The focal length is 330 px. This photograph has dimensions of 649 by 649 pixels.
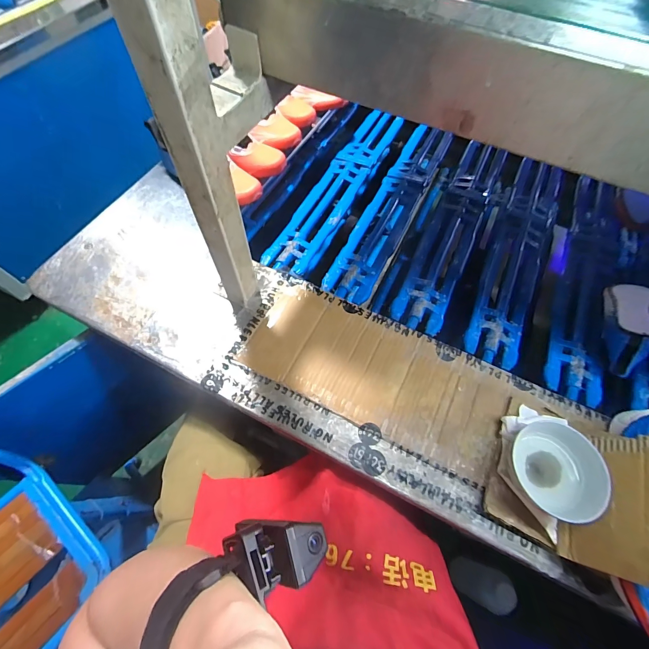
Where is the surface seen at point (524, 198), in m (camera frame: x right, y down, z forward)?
(0.470, -0.297, 0.779)

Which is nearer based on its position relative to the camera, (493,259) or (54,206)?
(493,259)

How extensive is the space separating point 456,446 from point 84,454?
0.864 m

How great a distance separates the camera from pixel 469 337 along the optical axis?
1.937 ft

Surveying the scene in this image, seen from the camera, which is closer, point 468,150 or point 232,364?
point 232,364

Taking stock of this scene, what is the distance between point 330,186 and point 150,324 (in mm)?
497

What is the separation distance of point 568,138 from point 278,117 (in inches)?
24.03

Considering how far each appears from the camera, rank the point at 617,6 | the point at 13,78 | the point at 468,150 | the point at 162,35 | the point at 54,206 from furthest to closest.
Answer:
the point at 54,206
the point at 13,78
the point at 468,150
the point at 617,6
the point at 162,35

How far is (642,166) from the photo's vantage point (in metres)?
0.270

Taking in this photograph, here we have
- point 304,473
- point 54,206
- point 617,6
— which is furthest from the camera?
point 54,206

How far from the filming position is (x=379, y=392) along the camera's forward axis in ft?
1.629

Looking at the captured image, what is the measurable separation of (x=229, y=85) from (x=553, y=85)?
0.958ft

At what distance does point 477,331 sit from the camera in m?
0.593

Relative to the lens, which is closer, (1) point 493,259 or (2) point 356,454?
(2) point 356,454

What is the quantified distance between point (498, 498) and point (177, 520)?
17.83 inches

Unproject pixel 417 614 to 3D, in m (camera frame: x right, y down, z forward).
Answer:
(0.115, 0.357, 0.409)

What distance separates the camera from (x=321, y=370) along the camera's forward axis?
20.03 inches

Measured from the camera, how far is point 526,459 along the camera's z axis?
425mm

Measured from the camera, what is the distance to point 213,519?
0.489m

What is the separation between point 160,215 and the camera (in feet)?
2.139

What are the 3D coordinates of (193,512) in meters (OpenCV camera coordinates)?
(-0.196, 0.281, 0.496)

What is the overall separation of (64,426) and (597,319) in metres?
1.094

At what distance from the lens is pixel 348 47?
296mm
